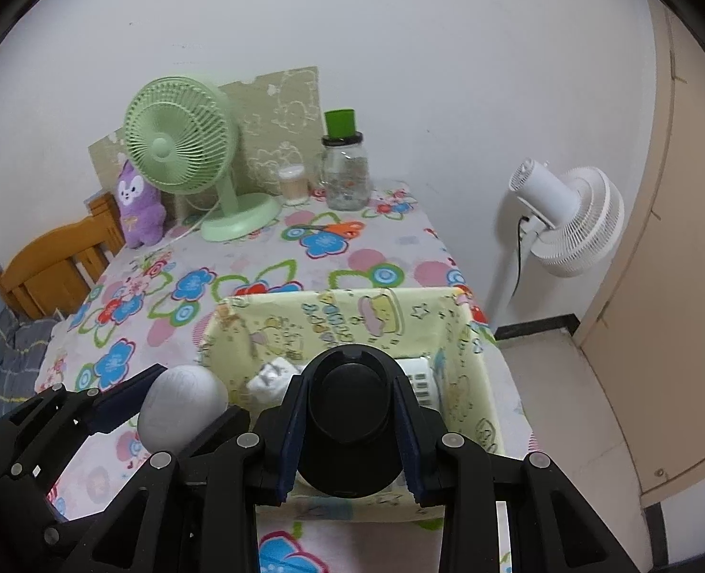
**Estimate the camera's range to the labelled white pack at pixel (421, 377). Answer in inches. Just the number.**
9.3

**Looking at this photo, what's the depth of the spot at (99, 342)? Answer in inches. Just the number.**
13.1

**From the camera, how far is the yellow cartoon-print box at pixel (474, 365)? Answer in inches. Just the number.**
6.6

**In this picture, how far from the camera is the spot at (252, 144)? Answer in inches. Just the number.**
22.0

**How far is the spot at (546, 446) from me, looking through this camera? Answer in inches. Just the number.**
30.6

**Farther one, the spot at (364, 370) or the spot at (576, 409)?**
spot at (576, 409)

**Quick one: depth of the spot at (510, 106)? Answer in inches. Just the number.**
20.6

